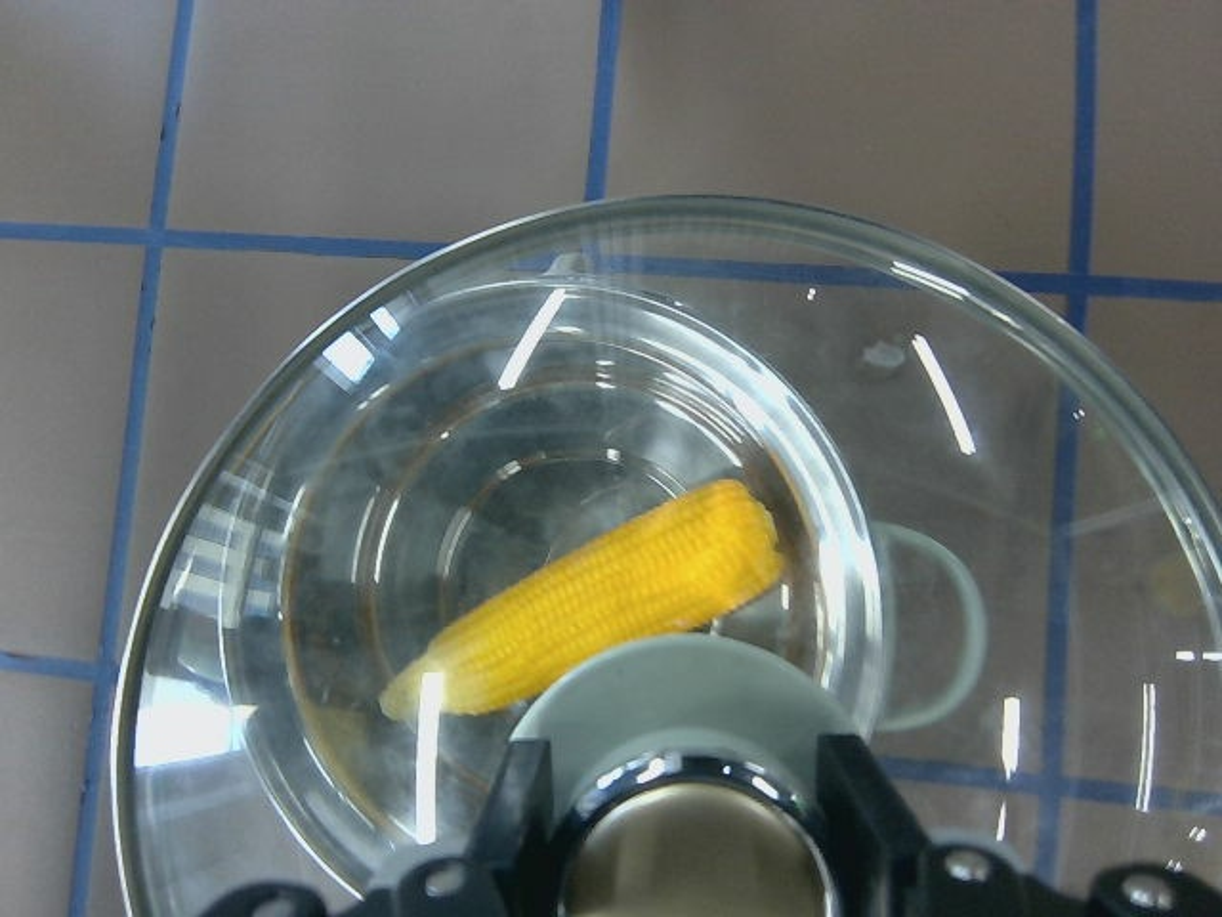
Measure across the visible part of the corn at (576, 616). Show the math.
Actual span ≈ 14.4 cm
Edges: (383, 713), (771, 519)
Span in pixels = √((771 - 383)² + (713 - 519)²) = 434 px
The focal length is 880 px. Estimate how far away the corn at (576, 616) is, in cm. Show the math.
Depth = focal length · actual span / span in pixels = 880 · 14.4 / 434 = 29.2 cm
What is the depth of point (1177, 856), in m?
0.404
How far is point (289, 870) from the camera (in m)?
0.226
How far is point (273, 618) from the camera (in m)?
0.234
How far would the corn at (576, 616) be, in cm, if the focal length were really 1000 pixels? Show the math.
Depth = focal length · actual span / span in pixels = 1000 · 14.4 / 434 = 33.2 cm
